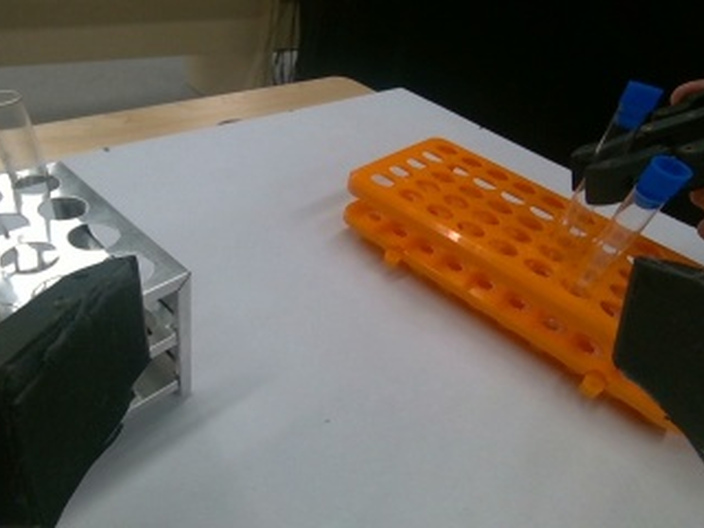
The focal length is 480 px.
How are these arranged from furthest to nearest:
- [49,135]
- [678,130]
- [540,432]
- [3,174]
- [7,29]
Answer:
[7,29] > [49,135] > [678,130] > [540,432] > [3,174]

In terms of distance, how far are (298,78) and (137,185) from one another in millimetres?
1291

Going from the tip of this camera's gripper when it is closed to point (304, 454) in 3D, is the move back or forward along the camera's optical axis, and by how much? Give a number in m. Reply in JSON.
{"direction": "forward", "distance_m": 0.100}

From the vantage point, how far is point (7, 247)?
167 millimetres

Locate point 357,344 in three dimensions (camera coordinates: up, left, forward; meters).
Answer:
(-0.045, -0.003, 0.270)

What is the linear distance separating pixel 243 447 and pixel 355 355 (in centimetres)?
8.0

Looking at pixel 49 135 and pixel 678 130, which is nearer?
pixel 678 130

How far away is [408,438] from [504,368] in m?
0.082

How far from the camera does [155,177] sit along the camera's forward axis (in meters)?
0.356

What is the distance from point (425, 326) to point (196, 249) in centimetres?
15.2

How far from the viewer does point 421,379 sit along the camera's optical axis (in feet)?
0.853

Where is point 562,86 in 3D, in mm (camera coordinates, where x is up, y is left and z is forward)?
(396, -468, 1085)

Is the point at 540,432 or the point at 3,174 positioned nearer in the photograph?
the point at 3,174

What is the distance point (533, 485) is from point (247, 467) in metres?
0.132

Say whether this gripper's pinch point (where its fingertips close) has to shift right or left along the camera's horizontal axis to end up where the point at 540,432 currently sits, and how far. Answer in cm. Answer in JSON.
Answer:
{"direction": "right", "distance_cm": 9.2}

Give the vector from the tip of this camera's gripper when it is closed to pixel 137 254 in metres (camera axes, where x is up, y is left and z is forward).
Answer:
(0.006, 0.087, 0.068)

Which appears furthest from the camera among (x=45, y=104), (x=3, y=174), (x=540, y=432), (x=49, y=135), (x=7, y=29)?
(x=45, y=104)

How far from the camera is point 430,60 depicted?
1316 mm

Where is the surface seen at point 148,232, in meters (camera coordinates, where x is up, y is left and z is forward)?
(0.021, 0.133, 0.305)

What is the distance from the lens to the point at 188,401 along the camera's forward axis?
21.8 centimetres

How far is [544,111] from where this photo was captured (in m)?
1.127

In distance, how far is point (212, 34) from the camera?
1.640 meters

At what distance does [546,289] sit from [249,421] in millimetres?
170

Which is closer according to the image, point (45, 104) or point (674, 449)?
point (674, 449)

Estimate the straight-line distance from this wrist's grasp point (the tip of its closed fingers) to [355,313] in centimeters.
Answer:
17.9

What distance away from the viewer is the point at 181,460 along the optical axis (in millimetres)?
196

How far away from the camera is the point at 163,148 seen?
390mm
